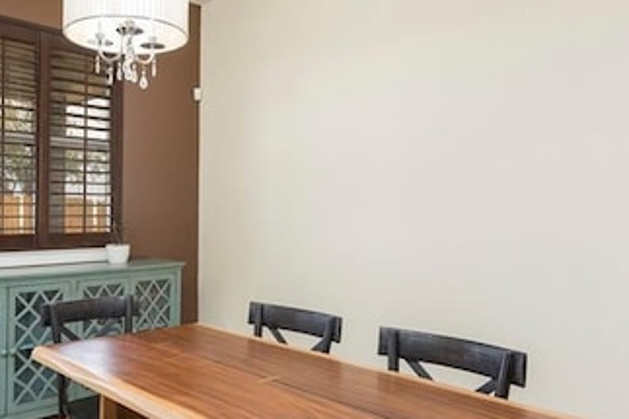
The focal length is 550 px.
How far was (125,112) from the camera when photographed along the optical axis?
12.9 ft

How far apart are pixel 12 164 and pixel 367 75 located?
2.31 m

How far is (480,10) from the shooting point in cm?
302

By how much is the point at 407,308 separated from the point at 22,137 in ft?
8.60

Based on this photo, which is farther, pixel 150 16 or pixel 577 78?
pixel 577 78

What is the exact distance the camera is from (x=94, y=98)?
376 cm

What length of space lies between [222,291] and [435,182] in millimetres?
1954

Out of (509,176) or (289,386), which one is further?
(509,176)

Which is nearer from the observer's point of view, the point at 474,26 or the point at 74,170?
the point at 474,26

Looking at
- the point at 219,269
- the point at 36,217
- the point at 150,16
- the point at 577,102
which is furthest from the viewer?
the point at 219,269

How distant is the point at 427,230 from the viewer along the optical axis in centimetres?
317

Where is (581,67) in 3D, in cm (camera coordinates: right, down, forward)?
(117, -64, 274)

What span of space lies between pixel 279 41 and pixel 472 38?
4.59 feet

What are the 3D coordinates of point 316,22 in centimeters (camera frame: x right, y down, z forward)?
(-1, -124, 369)

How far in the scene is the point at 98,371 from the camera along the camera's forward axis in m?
1.74

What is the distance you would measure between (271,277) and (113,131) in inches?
62.7

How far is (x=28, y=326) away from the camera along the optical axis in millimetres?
2907

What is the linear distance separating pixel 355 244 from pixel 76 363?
6.56 ft

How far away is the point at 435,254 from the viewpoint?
314 centimetres

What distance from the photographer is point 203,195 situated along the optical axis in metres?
4.47

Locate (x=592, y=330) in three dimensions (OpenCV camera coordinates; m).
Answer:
(1.20, 0.54, 2.71)

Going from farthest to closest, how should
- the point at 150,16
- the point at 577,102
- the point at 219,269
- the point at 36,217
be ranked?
the point at 219,269
the point at 36,217
the point at 577,102
the point at 150,16

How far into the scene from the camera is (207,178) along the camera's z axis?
444cm
